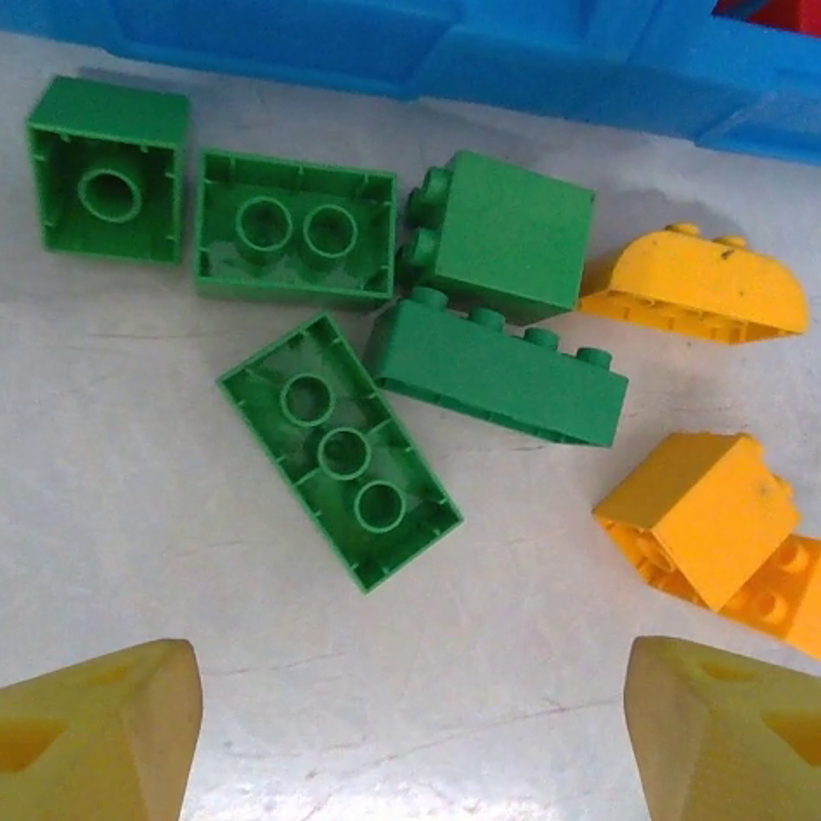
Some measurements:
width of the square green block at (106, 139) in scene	0.033 meters
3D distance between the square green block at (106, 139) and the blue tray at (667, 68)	0.126 meters
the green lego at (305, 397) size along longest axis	0.063 meters
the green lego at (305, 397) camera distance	0.173 meters
